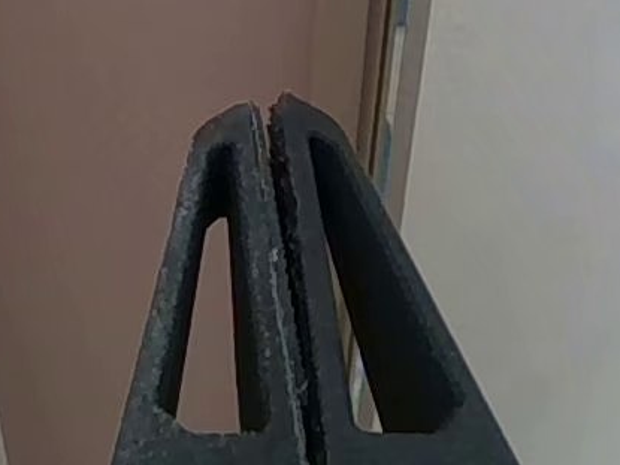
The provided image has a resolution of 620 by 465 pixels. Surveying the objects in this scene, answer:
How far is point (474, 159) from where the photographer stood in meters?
0.632

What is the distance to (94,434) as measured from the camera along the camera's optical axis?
0.883 metres

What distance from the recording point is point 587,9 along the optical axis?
57.7cm

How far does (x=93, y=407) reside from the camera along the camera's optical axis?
2.831 feet

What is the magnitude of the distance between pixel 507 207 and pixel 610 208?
2.75 inches

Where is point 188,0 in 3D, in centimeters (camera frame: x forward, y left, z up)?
(63.7, 8.1, 15.6)

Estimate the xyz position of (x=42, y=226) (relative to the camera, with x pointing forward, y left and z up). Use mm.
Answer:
(736, 208, 5)

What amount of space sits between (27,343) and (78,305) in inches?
2.48

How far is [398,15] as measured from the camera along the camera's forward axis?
582mm

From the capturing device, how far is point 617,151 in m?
0.642

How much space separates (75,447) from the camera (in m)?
0.892

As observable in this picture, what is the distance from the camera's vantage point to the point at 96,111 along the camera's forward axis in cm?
68.0

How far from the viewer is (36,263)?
2.486ft

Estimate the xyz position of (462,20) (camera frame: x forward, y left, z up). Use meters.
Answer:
(0.570, -0.086, 0.124)
